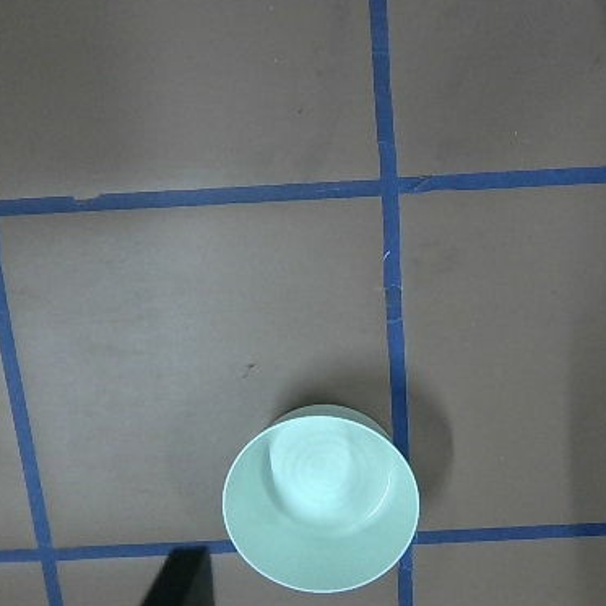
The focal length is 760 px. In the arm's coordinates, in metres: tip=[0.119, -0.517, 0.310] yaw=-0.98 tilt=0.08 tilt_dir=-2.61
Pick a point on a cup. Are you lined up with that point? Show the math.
Cup: pixel (319, 491)
Where the gripper would land: (404, 286)
Error right in the image ≈ -0.058 m
Error up in the image ≈ -0.139 m
Image right, in the arm's axes = (cos(yaw), sin(yaw)) = (cos(-0.98), sin(-0.98)) = (0.557, -0.830)
Image up, in the arm's axes = (-sin(yaw), cos(yaw)) = (0.830, 0.557)
Move = error right × image right + error up × image up = -0.058 × (0.557, -0.830) + (-0.139) × (0.830, 0.557) = (-0.148, -0.029) m
Goal = tip + move = (0.119, -0.517) + (-0.148, -0.029) = (-0.029, -0.546) m
Distance to move = √((-0.148)² + (-0.029)²) = 0.151 m
Lined up (within 0.02 m)? 0.151 ≥ 0.02, so no
